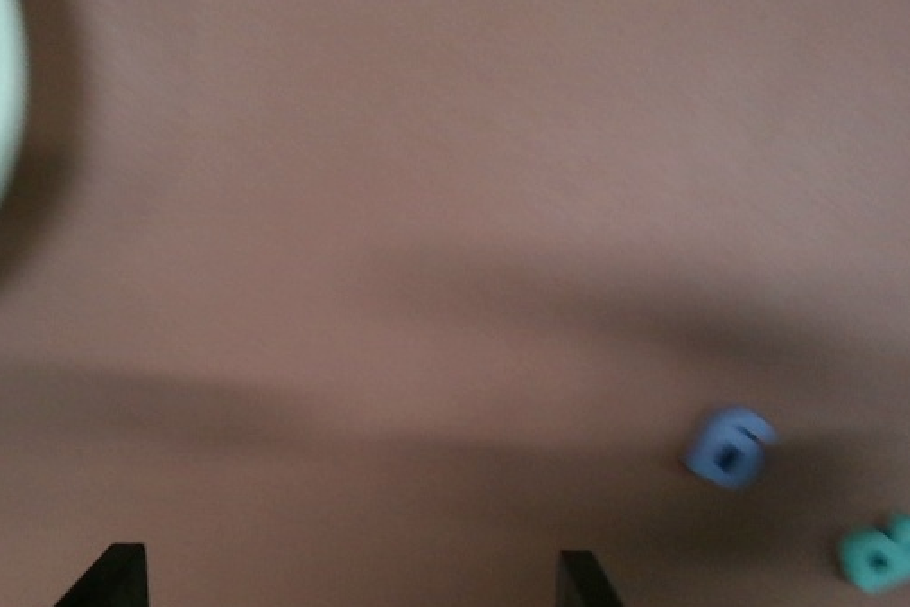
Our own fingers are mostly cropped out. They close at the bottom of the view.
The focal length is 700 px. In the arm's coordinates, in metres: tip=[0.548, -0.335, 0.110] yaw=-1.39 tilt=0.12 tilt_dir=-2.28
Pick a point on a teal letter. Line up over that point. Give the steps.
Teal letter: pixel (887, 554)
Spot straight below the gripper: (349, 425)
Offset right in the image ≈ 0.231 m
Offset up in the image ≈ -0.069 m
Image right, in the arm's axes = (cos(yaw), sin(yaw)) = (cos(-1.39), sin(-1.39)) = (0.180, -0.984)
Image up, in the arm's axes = (-sin(yaw), cos(yaw)) = (0.984, 0.180)
Move = offset right · image right + offset up · image up = 0.231 · (0.180, -0.984) + (-0.069) · (0.984, 0.180) = (-0.026, -0.240) m
Target = tip + move = (0.548, -0.335) + (-0.026, -0.240) = (0.522, -0.575) m
Length of the move = √((-0.026)² + (-0.240)²) = 0.241 m
Lined up before moving (within 0.02 m)? 0.241 ≥ 0.02, so no
